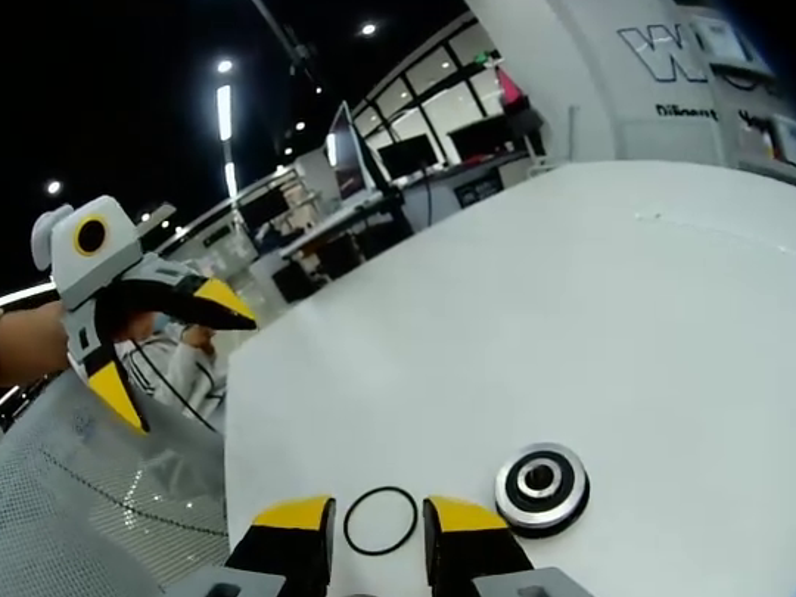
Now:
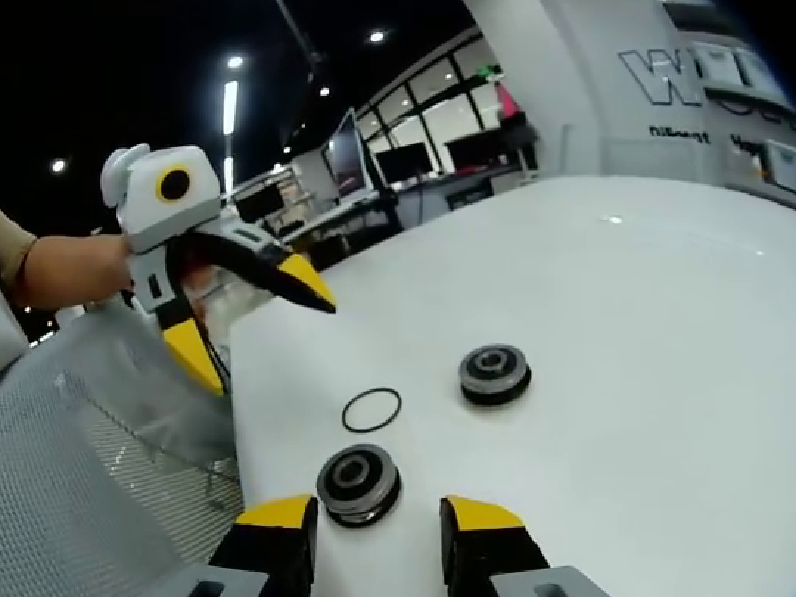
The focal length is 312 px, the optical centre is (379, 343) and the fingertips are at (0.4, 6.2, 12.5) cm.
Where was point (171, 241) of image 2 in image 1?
[99, 292]
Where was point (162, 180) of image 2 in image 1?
[79, 234]
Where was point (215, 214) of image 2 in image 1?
[138, 258]
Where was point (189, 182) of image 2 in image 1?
[104, 231]
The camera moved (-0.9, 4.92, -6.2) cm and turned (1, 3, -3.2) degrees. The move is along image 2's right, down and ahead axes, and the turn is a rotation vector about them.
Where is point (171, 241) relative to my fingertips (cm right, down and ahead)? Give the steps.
Same point in image 1: (99, 292)
Lens distortion: too large to triangulate
Depth by eye ≈ 18.3 cm
Right of the camera ≈ -15.3 cm
Down from the camera ≈ -7.6 cm
Offset = (right, down, depth) - fingertips = (-15.3, -7.6, 18.3) - (0.4, 6.2, 12.5) = (-15.7, -13.8, 5.8) cm
If I closed now, would that point be between the fingertips? no
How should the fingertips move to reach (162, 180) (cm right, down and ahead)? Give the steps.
Same point in image 1: (79, 234)
Lens distortion: too large to triangulate
Depth by eye ≈ 14.8 cm
Right of the camera ≈ -14.3 cm
Down from the camera ≈ -10.8 cm
Offset = (right, down, depth) - fingertips = (-14.3, -10.8, 14.8) - (0.4, 6.2, 12.5) = (-14.7, -17.0, 2.3) cm
If I closed now, would that point be between the fingertips? no
